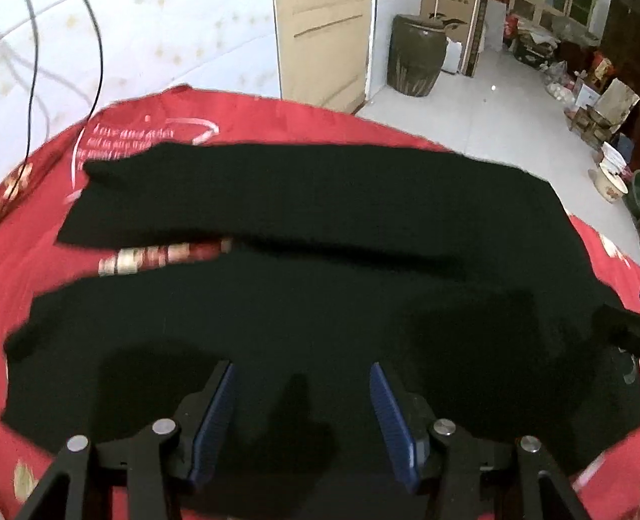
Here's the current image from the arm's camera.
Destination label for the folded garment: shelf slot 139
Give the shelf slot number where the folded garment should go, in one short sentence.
The folded garment should go in shelf slot 139.

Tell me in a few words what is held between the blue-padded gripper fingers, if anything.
Nothing is held between them.

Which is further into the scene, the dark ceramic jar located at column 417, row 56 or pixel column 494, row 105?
Pixel column 494, row 105.

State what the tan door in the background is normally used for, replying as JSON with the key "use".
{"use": "closing off or giving access to a room"}

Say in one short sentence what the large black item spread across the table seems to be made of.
It seems to be made of fabric.

